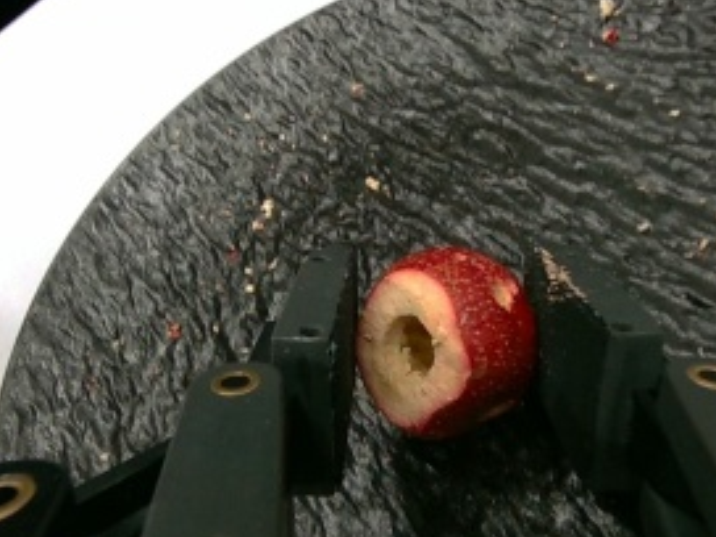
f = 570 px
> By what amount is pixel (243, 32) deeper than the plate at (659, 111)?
It's 14.1 centimetres deeper.
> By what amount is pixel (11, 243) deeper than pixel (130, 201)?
It's 6.3 centimetres deeper.
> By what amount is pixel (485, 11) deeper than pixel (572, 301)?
It's 8.3 centimetres deeper.
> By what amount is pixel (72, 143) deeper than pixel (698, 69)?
It's 15.2 centimetres deeper.
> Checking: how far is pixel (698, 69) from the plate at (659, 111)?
approx 1.2 centimetres
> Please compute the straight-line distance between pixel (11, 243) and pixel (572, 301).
It's about 23.7 centimetres.
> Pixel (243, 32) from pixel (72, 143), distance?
About 9.3 centimetres, straight-line.
